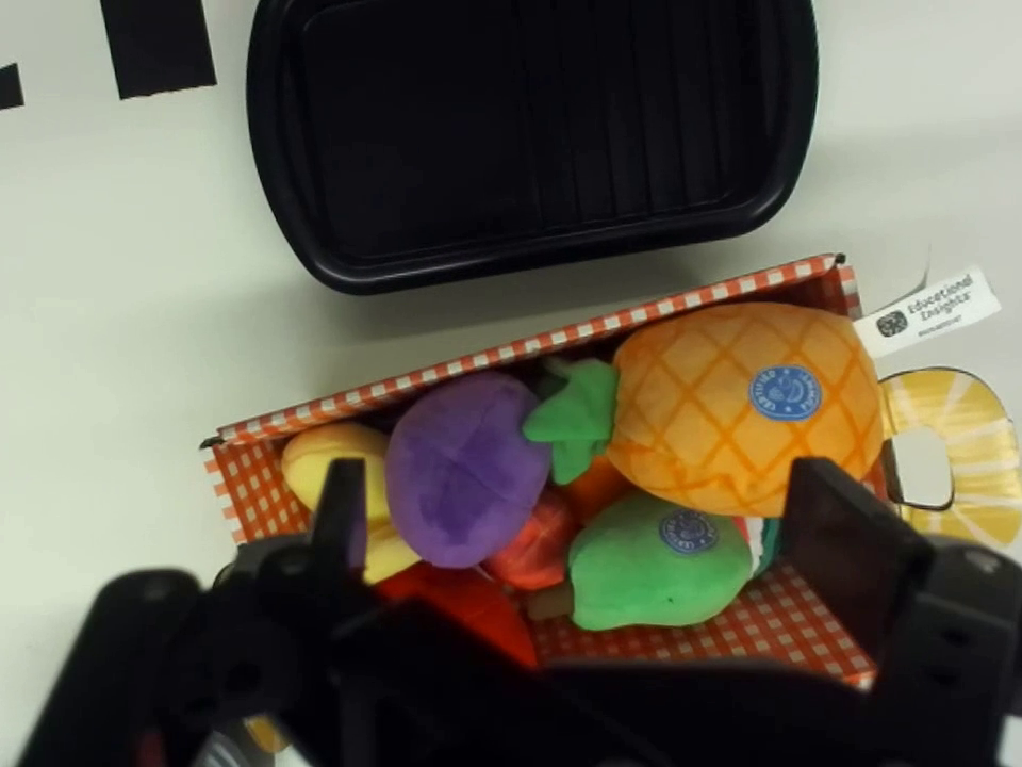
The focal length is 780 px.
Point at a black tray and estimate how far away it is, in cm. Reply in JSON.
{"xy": [495, 136], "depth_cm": 38.4}
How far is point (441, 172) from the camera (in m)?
0.388
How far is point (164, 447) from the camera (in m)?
0.426
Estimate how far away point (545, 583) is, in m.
0.348
